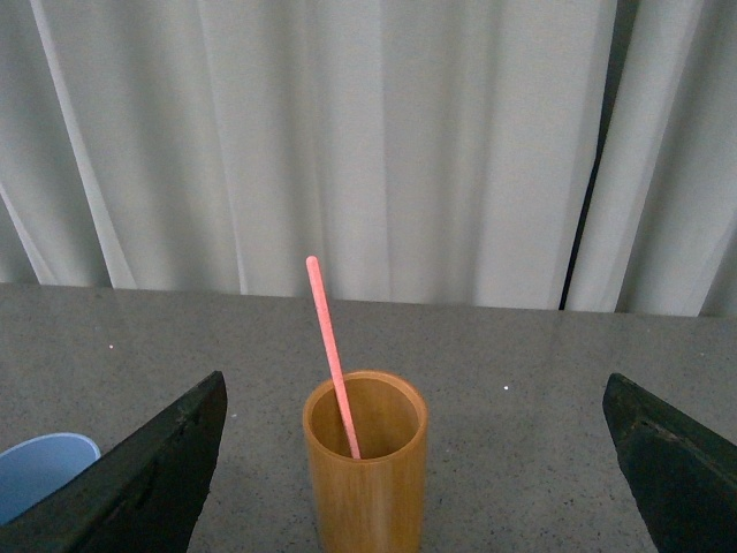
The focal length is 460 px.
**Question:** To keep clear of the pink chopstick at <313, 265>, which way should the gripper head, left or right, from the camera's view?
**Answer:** right

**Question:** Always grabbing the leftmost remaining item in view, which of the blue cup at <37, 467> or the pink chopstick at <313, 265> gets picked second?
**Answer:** the pink chopstick

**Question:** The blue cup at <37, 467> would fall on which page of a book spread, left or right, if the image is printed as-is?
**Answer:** left

